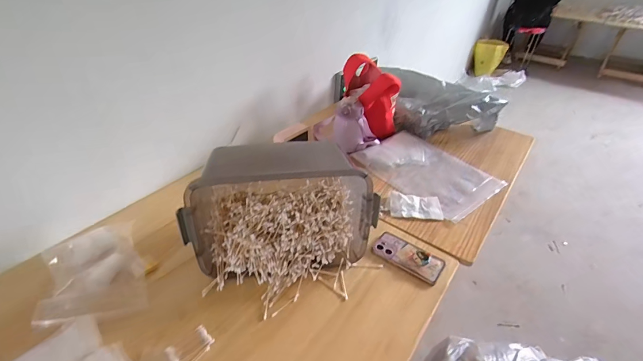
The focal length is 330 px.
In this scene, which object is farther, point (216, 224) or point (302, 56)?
point (302, 56)

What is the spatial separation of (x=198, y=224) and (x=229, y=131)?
1.694 feet

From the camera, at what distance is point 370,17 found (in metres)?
1.79

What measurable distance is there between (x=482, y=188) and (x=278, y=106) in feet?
2.51

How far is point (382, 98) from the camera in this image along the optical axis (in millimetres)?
1169

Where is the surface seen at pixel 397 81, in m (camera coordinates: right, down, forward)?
(0.253, -0.328, 1.113)

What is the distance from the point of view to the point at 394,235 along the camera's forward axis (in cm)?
85.1

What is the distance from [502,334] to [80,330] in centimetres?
128.1

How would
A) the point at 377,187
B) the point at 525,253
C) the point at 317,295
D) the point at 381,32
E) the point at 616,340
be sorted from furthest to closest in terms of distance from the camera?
1. the point at 381,32
2. the point at 525,253
3. the point at 616,340
4. the point at 377,187
5. the point at 317,295

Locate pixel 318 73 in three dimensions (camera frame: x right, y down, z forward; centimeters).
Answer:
(-1.1, -43.8, 137.6)

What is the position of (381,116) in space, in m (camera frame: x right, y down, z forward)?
(0.212, -0.228, 1.191)

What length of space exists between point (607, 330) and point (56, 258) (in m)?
1.67

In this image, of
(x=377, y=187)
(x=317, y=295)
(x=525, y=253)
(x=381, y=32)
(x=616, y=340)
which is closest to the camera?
(x=317, y=295)

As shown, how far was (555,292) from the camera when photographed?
4.313 ft

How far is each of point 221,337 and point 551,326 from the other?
1.18 meters

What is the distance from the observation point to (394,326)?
2.089ft

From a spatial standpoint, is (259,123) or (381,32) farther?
(381,32)

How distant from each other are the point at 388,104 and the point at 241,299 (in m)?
0.81

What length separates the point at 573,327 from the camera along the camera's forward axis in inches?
48.57

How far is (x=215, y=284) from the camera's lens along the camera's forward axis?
2.284ft

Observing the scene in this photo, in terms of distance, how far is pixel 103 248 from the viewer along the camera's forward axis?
743 mm

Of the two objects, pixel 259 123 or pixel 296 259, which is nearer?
pixel 296 259

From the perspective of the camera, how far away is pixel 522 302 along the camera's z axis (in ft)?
4.13
